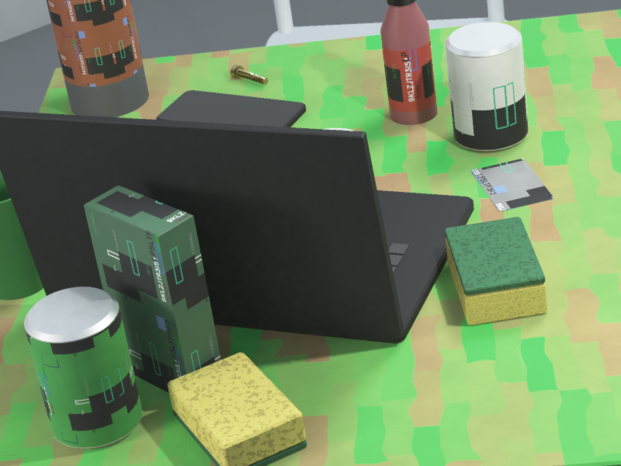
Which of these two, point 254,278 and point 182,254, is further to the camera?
point 254,278

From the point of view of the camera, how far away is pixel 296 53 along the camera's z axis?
1912 mm

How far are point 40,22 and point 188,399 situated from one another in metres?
3.214

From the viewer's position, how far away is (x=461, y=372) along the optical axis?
1.347 meters

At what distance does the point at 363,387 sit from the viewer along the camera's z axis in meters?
1.347

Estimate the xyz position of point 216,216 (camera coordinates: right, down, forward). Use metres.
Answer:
(-0.077, -0.014, 1.364)

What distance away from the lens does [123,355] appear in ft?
4.280

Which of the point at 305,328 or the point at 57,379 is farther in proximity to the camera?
the point at 305,328

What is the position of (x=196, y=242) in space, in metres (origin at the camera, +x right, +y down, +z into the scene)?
(-0.089, 0.008, 1.305)

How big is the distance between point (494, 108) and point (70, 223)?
44.5 cm

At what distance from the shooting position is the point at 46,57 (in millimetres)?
4217

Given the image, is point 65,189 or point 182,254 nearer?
point 182,254

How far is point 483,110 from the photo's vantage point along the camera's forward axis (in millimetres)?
1626

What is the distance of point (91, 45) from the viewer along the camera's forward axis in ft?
5.856

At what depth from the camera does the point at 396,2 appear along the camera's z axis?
1667 millimetres

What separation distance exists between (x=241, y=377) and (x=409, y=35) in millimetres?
494

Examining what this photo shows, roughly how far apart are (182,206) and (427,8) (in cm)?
288.0
